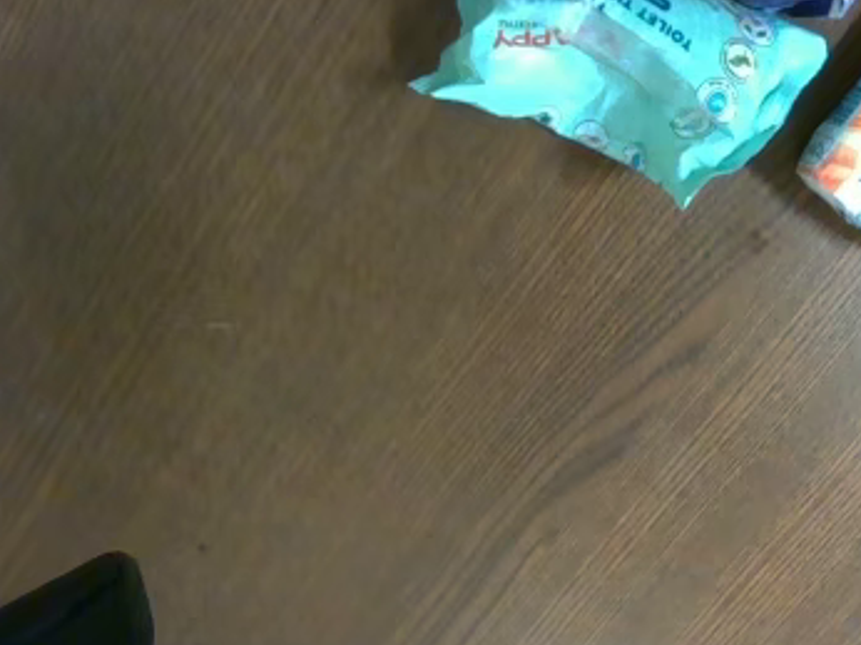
sideways and vertical correction to aim the gripper at the green wipes pack? Use a full sentence. Answer: To face the green wipes pack head-on, the hand should translate 1.6 cm right and 3.8 cm up.
Quick check: fingertips to the green wipes pack, along the approach axis, how far? Use a full sentence. Answer: To be level with the green wipes pack, the gripper must still advance 19.6 cm.
